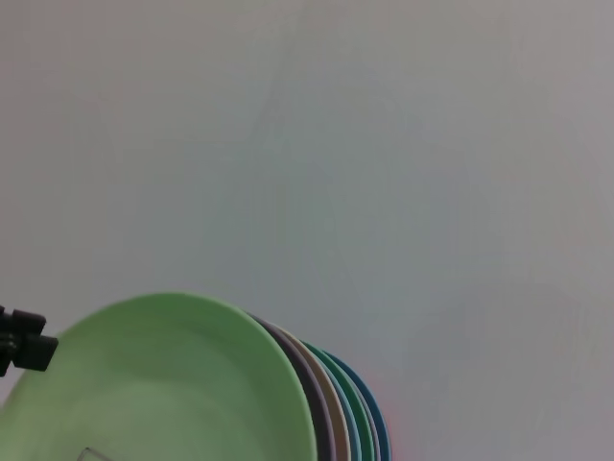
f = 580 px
Q: Is the camera closer to the spot at pixel <547, 306> than to the spot at pixel <217, 218>? Answer in JSON.
A: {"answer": true}
Q: How far away from the viewer does the spot at pixel <565, 343> sit? (in cm) Answer in JSON.
A: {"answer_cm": 51.2}
Q: Compute the depth of the spot at pixel <423, 169> in camera coordinates. (in cm) Answer in JSON.
A: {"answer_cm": 58.5}
Q: how far apart the spot at pixel <423, 169> and the spot at pixel <535, 289>
(in cm) Answer in JSON.
A: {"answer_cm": 15.6}
Q: From the camera's point of view, is the spot at pixel <487, 142> or the spot at pixel <5, 254> farther away? Answer in JSON.
A: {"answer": "spot at pixel <5, 254>"}
Q: So how far away from us is the spot at pixel <535, 289> in this picture? (in cm) Answer in JSON.
A: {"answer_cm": 52.8}
